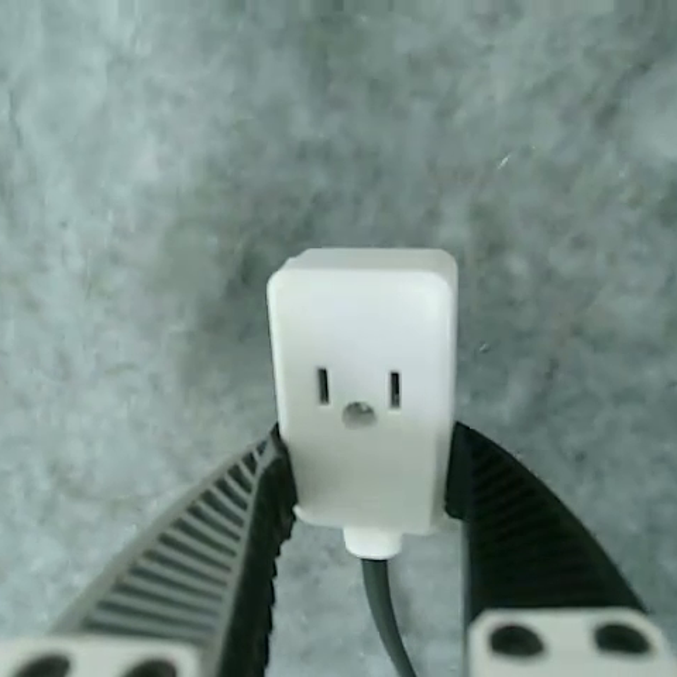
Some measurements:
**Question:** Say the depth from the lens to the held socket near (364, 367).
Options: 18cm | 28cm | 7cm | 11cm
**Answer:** 11cm

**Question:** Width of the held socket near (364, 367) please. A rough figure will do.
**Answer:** 3cm

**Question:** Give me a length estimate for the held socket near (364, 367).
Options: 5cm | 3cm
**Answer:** 5cm

